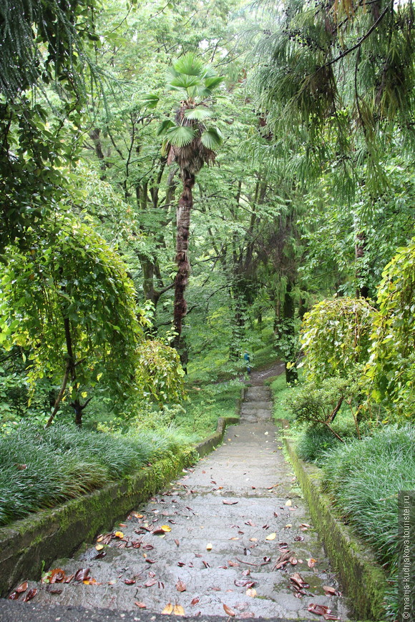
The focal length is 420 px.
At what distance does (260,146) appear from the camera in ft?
11.9

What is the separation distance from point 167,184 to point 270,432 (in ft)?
29.3

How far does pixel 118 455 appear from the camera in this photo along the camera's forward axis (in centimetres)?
420

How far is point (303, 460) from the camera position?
5445mm

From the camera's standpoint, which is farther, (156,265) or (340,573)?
(156,265)

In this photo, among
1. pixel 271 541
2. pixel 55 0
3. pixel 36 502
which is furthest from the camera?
pixel 271 541

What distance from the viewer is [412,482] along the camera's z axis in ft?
7.97

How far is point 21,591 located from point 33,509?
0.54 metres

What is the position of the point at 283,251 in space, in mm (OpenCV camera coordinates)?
(2883, -2260, 15945)

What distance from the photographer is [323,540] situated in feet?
10.6

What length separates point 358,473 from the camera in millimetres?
2951

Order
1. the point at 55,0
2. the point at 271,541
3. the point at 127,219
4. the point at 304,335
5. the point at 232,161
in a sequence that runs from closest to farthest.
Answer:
the point at 55,0
the point at 271,541
the point at 304,335
the point at 127,219
the point at 232,161

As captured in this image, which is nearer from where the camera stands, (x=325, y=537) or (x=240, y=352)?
(x=325, y=537)

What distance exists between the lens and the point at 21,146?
10.5ft

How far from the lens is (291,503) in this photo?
446cm

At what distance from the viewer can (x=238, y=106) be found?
13.9 metres

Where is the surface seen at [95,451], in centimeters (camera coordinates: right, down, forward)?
(-108, 136, 407)

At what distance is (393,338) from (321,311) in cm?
272

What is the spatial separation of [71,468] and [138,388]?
1279mm

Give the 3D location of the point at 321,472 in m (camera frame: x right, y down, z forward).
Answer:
(1.15, 1.63, 4.25)

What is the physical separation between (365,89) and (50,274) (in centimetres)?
314

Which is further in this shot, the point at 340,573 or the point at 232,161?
the point at 232,161

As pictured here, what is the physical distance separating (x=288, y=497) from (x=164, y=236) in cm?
1040
